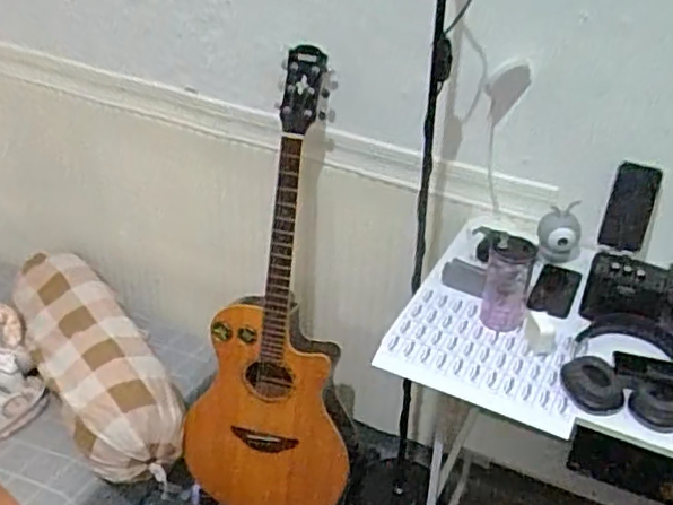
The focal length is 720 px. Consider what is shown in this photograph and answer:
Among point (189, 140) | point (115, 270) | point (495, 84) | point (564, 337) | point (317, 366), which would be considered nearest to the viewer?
point (564, 337)

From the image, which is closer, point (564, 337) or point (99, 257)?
point (564, 337)

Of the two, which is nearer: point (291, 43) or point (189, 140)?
point (291, 43)

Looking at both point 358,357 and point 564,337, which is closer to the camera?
point 564,337

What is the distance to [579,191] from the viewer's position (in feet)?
4.236

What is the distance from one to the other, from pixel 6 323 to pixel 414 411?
3.486 ft

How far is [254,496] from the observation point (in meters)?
1.606

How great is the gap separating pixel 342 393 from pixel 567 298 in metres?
0.770

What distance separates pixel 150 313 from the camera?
205.4cm

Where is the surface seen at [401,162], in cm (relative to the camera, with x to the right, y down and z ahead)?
(13.2, -18.4, 146.2)

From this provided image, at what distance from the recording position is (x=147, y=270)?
2.018 m

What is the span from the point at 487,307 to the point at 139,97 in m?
0.957

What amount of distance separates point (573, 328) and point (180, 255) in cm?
110.7

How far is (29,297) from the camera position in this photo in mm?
1924

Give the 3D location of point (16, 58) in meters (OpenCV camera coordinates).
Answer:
(-0.746, -0.453, 1.735)

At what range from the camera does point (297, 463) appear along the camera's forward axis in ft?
5.090

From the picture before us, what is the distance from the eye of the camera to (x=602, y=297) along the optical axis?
114.4 centimetres

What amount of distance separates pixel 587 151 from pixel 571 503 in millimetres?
768

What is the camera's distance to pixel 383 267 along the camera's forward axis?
1.683 meters

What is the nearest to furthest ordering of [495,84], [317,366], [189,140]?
[495,84] → [317,366] → [189,140]

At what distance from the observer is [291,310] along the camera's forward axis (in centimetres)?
148.1

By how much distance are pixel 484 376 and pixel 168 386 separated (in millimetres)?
827

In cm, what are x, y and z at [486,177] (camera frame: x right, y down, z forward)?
(29.4, -14.7, 140.4)
